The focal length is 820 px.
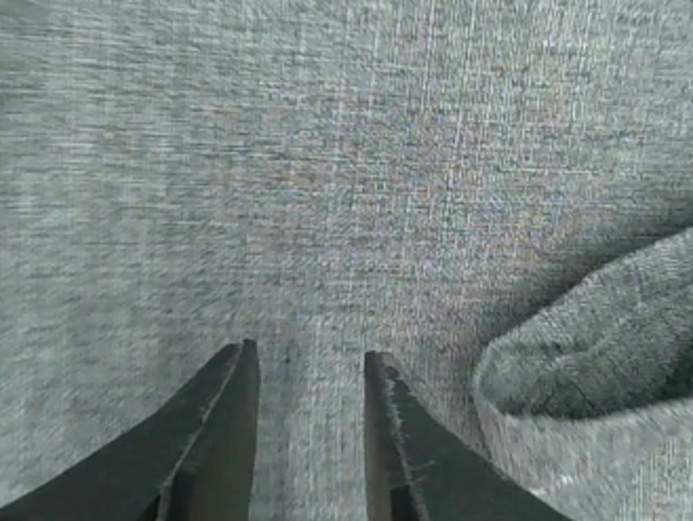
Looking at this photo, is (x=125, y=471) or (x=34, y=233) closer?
(x=125, y=471)

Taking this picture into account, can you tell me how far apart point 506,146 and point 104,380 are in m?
0.100

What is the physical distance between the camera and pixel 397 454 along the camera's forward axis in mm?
95

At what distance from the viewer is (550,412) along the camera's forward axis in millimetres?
193

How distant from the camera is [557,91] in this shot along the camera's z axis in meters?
0.177

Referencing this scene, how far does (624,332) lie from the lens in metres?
0.193

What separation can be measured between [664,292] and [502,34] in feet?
0.236

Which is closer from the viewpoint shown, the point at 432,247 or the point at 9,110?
the point at 9,110

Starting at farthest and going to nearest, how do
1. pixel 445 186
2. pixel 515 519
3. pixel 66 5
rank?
pixel 445 186, pixel 66 5, pixel 515 519

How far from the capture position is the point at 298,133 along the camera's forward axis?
0.169m

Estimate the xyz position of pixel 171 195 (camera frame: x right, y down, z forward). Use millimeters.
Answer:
(-36, -13, 168)

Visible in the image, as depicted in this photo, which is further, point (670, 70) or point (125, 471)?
point (670, 70)

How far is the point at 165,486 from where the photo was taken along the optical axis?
0.085 m

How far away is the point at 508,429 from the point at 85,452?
0.304 feet

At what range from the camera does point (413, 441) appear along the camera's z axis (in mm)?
99

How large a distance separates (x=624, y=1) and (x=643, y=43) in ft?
0.034

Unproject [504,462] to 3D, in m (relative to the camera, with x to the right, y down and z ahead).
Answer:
(0.036, 0.046, 0.188)

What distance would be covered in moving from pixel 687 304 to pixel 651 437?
0.032m

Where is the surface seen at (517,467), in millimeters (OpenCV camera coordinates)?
(39, 47, 188)

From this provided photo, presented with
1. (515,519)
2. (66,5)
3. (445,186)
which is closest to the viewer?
(515,519)

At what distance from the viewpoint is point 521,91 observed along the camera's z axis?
0.576 ft

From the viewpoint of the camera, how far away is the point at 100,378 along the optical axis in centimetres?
17.6

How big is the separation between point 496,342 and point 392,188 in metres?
0.042
